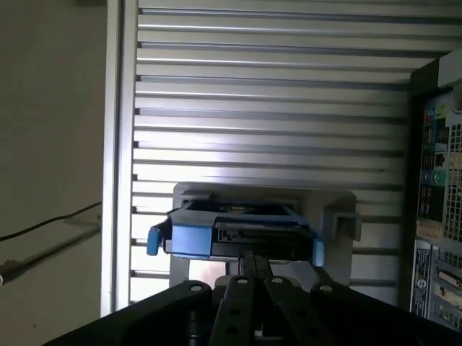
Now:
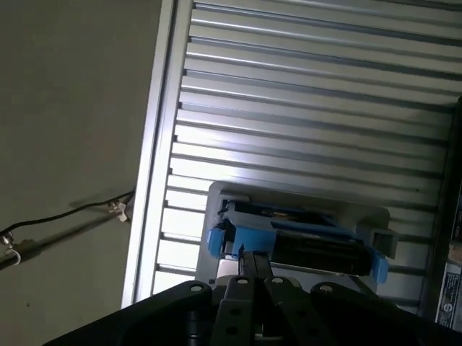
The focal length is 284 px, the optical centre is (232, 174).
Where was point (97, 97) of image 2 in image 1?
[79, 111]
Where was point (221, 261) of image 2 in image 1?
[191, 262]
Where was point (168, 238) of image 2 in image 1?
[140, 243]
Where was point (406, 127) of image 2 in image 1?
[363, 109]
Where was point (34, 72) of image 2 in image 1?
[14, 93]
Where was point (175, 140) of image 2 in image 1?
[136, 147]
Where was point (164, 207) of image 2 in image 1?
[132, 213]
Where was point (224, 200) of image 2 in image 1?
[185, 200]
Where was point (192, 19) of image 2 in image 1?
[139, 24]
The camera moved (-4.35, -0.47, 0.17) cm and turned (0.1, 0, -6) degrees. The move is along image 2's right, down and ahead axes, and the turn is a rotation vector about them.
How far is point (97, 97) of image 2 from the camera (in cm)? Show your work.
Match in image 1: (79, 111)
Lens distortion: small
Corrected for the turn = (79, 111) rotated by (-0.1, 0, 6) degrees = (86, 96)
Disparity in x = 86 - 97 = -11 px
Pixels from centre = 86 - 232 = -146 px
Depth = (focal length × move right - pixels from centre × move ahead) / disparity = (284 × (-4.35) - (-146) × 0.17) / (-11) = (-1235.4 - (-24.82)) / (-11) = -1210.58 / (-11) = 110.1 cm
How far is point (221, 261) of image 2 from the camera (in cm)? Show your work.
Match in image 1: (191, 262)
Lens distortion: small
Corrected for the turn = (191, 262) rotated by (-0.1, 0, 6) degrees = (182, 258)
Disparity in x = 182 - 221 = -39 px
Pixels from centre = 182 - 232 = -50 px
Depth = (focal length × move right - pixels from centre × move ahead) / disparity = (284 × (-4.35) - (-50) × 0.17) / (-39) = (-1235.4 - (-8.5)) / (-39) = -1226.9 / (-39) = 31.5 cm
